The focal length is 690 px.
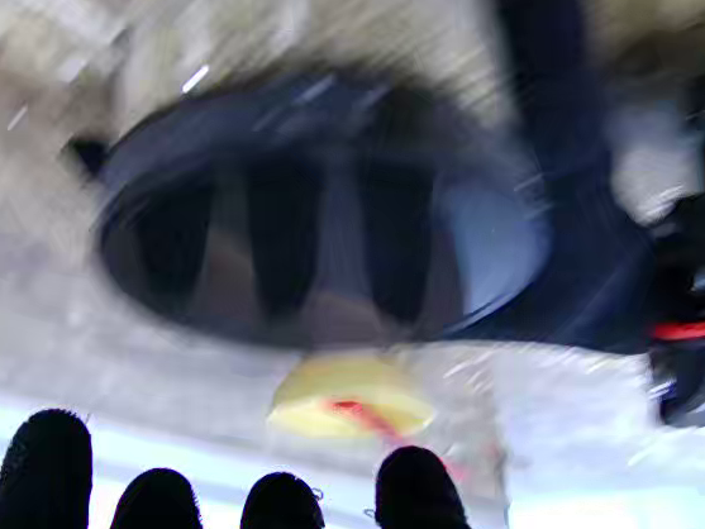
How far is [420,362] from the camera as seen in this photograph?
439 millimetres

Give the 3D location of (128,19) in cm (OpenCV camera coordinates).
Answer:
(-6.4, -7.0, 19.6)

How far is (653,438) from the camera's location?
0.62 meters

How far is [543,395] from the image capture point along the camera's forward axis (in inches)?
19.74

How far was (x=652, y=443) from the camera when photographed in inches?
24.68

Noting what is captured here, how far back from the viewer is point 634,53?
215mm

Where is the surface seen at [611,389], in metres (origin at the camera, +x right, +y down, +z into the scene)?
(0.180, 0.087, 0.492)

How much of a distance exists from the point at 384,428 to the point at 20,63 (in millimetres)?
320

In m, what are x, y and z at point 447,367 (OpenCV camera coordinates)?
(0.060, 0.066, 0.445)

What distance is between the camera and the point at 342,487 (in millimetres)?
804

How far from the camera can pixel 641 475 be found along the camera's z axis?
29.57 inches

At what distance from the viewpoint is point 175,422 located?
590 millimetres

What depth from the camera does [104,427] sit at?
609 millimetres
